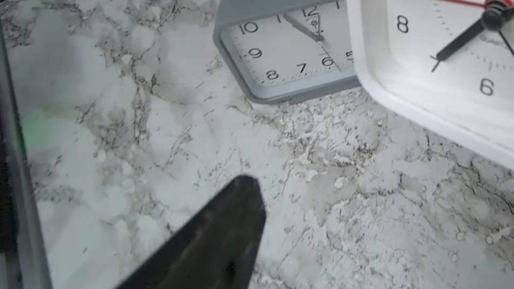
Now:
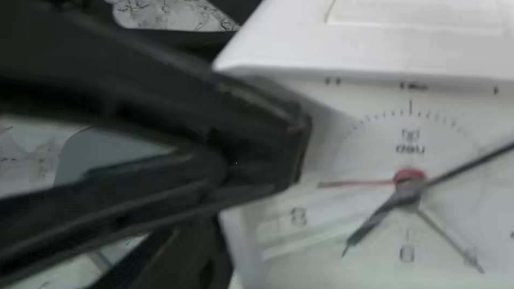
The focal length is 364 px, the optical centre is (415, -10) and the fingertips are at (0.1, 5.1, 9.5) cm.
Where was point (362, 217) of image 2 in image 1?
[453, 35]
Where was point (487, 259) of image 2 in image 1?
out of view
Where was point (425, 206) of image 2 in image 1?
[510, 37]
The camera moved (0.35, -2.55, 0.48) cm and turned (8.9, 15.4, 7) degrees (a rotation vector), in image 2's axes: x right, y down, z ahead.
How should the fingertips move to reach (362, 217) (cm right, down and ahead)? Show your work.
Same point in image 1: (453, 35)
Lens distortion: small, but non-square pixels can throw off triangulation
Depth by eye ≈ 8.6 cm
Right of the camera ≈ -1.2 cm
Down from the camera ≈ 5.0 cm
From the fingertips = (right, down, depth) - fingertips = (-1.2, 5.0, 8.6) - (0.1, 5.1, 9.5) = (-1.3, -0.1, -0.9) cm
Would the fingertips close on that exact spot? yes
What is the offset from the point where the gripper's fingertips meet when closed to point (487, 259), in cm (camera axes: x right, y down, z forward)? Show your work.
Same point in image 1: out of view, so can't triangulate
Depth by eye ≈ 9.0 cm
Right of the camera ≈ 1.8 cm
Down from the camera ≈ 6.2 cm
From the fingertips = (right, down, depth) - fingertips = (1.8, 6.2, 9.0) - (0.1, 5.1, 9.5) = (1.7, 1.1, -0.5) cm
Would the fingertips close on that exact spot? yes
